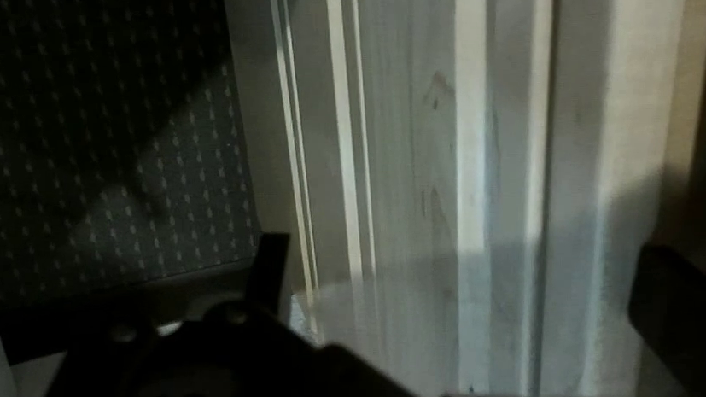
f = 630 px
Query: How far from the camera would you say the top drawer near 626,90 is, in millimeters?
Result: 139 mm.
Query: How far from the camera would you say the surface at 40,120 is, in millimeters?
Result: 763 mm.
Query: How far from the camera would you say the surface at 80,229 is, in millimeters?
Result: 829 mm.
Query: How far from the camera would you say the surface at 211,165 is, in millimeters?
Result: 851 mm.
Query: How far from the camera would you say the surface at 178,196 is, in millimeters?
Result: 853 mm.
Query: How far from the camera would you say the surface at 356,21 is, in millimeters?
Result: 291 mm.
